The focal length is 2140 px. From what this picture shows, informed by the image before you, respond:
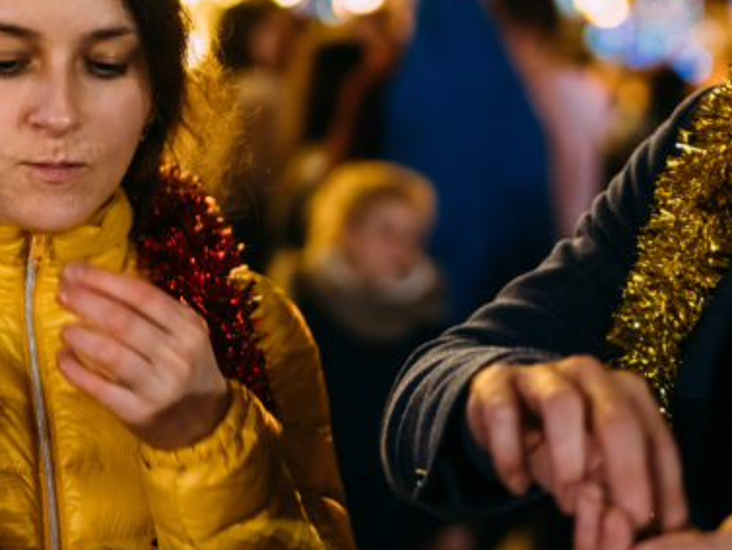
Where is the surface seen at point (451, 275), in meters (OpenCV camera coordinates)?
(0.30, 0.00, 7.59)

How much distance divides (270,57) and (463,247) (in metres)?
2.73

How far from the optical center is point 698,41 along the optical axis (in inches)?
1556

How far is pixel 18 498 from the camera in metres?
2.50

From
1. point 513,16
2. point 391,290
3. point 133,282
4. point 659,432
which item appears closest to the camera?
point 659,432

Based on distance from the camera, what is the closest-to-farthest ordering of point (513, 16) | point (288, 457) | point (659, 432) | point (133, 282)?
point (659, 432) < point (133, 282) < point (288, 457) < point (513, 16)

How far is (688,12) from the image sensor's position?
40.6 metres

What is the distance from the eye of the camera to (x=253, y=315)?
2.75 meters

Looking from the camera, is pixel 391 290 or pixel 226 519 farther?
pixel 391 290

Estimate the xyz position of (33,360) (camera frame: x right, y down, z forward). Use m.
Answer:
(-0.39, 0.10, 2.55)

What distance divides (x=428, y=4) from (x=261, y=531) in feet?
18.7

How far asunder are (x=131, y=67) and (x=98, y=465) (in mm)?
464

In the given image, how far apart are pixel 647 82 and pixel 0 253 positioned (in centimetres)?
824

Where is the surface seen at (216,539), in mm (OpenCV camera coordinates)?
(-151, 269, 2207)

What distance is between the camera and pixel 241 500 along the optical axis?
220cm

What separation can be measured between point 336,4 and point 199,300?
2134 cm

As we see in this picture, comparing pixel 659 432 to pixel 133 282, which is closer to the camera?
pixel 659 432

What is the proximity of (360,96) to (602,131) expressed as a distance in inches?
104

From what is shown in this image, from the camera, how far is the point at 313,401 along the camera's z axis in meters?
2.80

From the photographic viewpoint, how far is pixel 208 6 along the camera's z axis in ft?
24.3

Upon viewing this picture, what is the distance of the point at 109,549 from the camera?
246 centimetres

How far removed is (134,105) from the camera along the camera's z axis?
254 centimetres

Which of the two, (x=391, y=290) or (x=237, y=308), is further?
(x=391, y=290)
